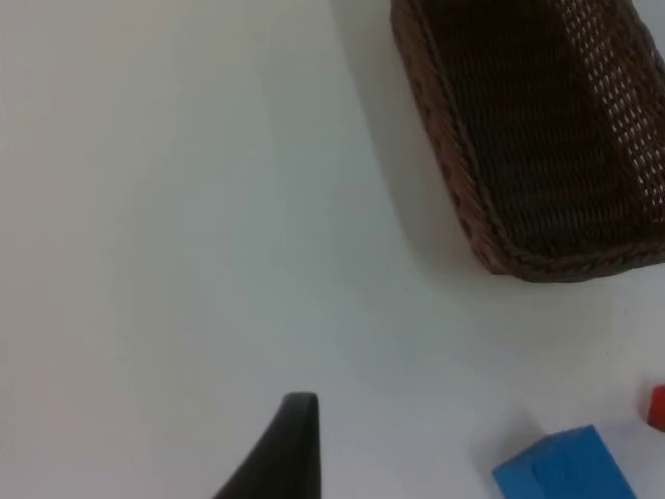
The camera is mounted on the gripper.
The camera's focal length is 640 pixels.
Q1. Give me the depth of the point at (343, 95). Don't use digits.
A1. Forty-eight centimetres.

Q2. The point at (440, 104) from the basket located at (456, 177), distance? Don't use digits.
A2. Five centimetres.

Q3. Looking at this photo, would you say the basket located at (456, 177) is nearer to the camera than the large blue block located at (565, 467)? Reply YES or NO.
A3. NO.

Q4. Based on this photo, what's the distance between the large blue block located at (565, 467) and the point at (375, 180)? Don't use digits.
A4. Twenty-two centimetres.

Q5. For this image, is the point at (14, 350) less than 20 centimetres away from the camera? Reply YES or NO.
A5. NO.

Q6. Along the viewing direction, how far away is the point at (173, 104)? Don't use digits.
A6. Forty-five centimetres.

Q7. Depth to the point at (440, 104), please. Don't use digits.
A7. Forty-three centimetres.

